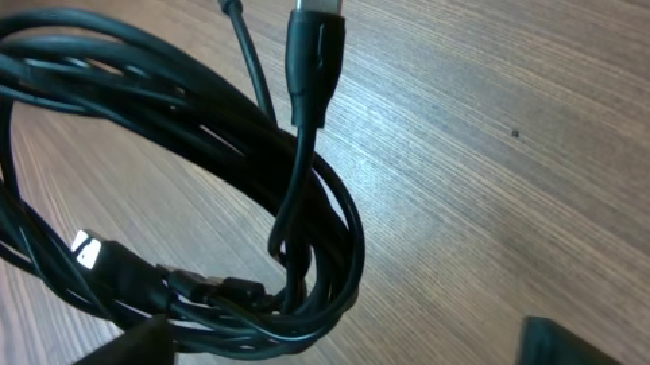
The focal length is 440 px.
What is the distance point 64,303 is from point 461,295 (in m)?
0.366

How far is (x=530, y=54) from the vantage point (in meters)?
0.287

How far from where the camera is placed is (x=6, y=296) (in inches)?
18.37

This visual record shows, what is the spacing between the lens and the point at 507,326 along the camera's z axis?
9.45 inches

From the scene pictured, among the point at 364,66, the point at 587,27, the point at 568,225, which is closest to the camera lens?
the point at 568,225

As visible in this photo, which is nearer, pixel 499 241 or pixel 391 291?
pixel 499 241

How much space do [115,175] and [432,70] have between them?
32.6cm

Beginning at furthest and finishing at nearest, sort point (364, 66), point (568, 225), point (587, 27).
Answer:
point (364, 66)
point (587, 27)
point (568, 225)

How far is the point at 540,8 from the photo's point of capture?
295 millimetres

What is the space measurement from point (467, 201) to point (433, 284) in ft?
0.187

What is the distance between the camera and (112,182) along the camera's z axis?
1.476ft

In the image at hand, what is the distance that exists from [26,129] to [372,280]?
19.97 inches

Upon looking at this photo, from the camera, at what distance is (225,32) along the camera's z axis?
1.470ft

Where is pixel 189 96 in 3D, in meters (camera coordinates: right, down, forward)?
(-0.032, -0.020, 0.104)

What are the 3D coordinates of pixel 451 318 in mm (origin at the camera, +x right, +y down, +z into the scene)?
(75, 81, 256)

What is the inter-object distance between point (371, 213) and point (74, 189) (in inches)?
13.40

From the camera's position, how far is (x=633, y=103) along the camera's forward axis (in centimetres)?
24.6

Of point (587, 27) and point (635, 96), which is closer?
point (635, 96)

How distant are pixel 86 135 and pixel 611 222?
506mm

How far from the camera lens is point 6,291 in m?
0.469

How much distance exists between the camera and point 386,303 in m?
0.277

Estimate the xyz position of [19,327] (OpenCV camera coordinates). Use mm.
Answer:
(-294, 141, 440)
